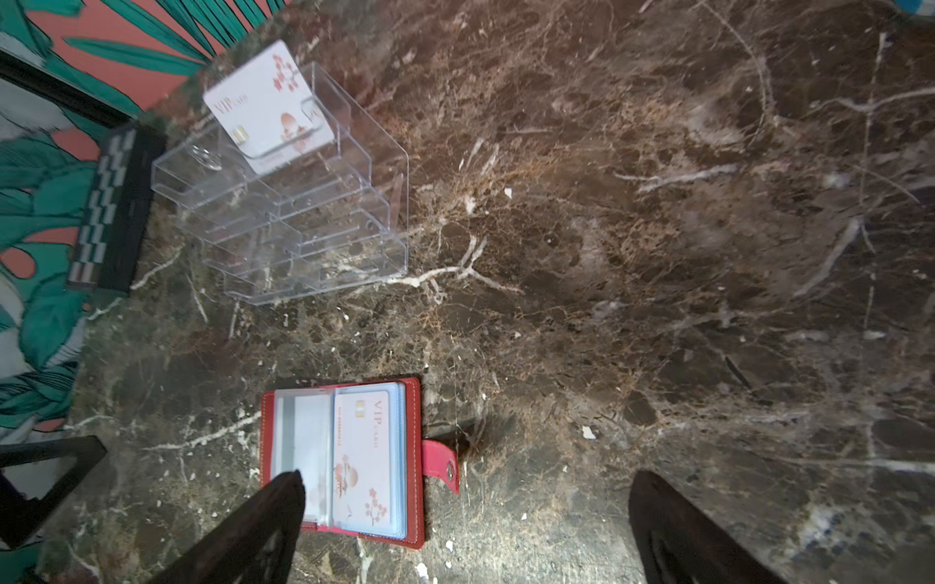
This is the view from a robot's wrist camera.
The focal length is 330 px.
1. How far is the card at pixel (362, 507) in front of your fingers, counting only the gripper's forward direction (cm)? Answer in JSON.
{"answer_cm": 8.7}
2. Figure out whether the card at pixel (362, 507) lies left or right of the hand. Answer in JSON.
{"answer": "left"}
